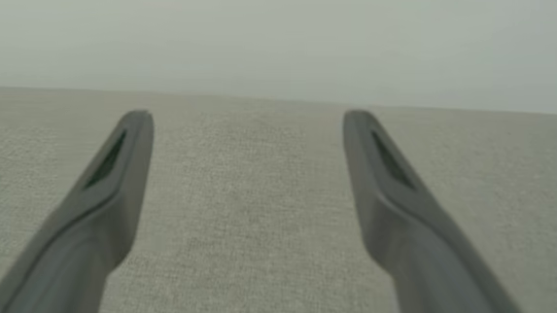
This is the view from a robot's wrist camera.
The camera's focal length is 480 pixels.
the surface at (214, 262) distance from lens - 282 mm
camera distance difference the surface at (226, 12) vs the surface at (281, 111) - 151 mm
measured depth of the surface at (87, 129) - 408 mm
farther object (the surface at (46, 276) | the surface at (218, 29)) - the surface at (218, 29)
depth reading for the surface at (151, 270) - 275 mm
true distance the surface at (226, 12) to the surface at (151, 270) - 425 mm
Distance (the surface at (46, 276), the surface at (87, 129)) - 367 mm
